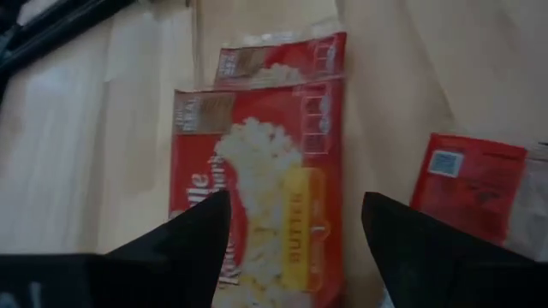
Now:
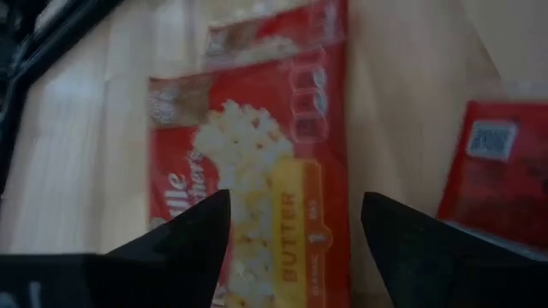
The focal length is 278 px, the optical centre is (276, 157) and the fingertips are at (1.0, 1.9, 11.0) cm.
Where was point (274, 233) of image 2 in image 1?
[283, 224]
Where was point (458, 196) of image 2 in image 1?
[422, 202]
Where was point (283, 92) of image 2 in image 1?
[295, 114]
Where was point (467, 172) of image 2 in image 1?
[429, 185]
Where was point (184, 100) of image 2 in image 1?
[207, 113]
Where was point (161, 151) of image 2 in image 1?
[183, 153]
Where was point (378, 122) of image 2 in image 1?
[364, 142]
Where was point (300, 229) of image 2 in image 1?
[305, 221]
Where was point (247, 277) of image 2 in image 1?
[259, 260]
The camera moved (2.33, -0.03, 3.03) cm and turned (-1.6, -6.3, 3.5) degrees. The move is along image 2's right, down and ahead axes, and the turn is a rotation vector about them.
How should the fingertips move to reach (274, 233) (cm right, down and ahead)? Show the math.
In image 1: (283, 224)
Lens distortion: small
Without the rotation = (283, 224) rotated by (1.6, 6.3, -3.5) degrees = (318, 215)
Shift in x = 318 - 274 = 44 px
Pixels from centre = 318 - 276 = 42 px
Depth = (focal length * move right - pixels from centre * move ahead) / shift = (278 * 2.33 - 42 * 3.03) / 44 = (647.74 - 127.26) / 44 = 520.48 / 44 = 11.8 cm
Right of the camera = (x - centre x) * depth / focal length = (274 - 276) * 11.8 / 278 = -0.1 cm
Down from the camera = (y - centre y) * depth / focal length = (233 - 157) * 11.8 / 278 = 3.2 cm
Offset = (right, down, depth) - fingertips = (-0.1, 3.2, 11.8) - (1.0, 1.9, 11.0) = (-1.1, 1.3, 0.8) cm
Between the fingers? maybe
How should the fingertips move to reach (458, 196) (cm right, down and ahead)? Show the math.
In image 1: (422, 202)
Lens distortion: small, but there's too little parallax to triangulate reliably
Depth ~ 10.8 cm
Right of the camera = (x - centre x) * depth / focal length = (458 - 276) * 10.8 / 278 = 7.1 cm
Down from the camera = (y - centre y) * depth / focal length = (196 - 157) * 10.8 / 278 = 1.5 cm
Offset = (right, down, depth) - fingertips = (7.1, 1.5, 10.8) - (1.0, 1.9, 11.0) = (6.1, -0.4, -0.2) cm
Between the fingers? no
